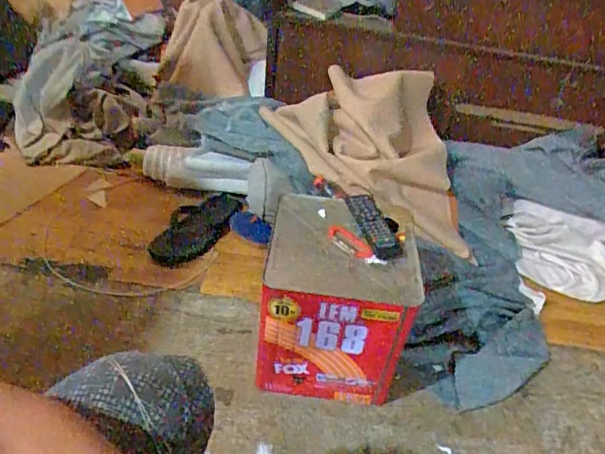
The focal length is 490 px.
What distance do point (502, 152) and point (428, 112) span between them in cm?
22.2

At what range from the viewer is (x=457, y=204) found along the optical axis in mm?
1038

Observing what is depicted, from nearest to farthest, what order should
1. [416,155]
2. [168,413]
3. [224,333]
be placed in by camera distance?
[168,413], [224,333], [416,155]

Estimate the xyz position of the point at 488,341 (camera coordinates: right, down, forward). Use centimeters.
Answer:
(34.0, 21.0, 89.8)

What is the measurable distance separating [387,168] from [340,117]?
140 millimetres

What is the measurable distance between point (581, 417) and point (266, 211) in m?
0.69

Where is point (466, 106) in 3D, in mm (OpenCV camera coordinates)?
(351, -257, 1048)

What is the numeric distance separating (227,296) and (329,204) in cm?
30.0

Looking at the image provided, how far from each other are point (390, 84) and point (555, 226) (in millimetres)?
507

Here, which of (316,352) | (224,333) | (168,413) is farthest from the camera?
(224,333)

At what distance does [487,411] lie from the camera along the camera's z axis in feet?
2.66

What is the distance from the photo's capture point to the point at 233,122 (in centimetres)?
108.3

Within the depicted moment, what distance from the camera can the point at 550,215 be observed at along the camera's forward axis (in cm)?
115.0

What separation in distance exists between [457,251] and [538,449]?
0.39m

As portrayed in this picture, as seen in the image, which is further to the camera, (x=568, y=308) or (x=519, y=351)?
(x=568, y=308)

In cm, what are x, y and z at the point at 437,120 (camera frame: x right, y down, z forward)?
(29.5, -23.3, 107.3)

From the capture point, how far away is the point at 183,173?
1117 millimetres

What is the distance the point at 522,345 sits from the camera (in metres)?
0.91

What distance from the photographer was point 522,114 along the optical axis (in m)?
1.10

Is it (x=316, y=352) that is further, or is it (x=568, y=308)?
(x=568, y=308)

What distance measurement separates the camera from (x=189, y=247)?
1.07 metres

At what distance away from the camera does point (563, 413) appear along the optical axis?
0.83 meters

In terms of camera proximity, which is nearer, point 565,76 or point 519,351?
point 519,351
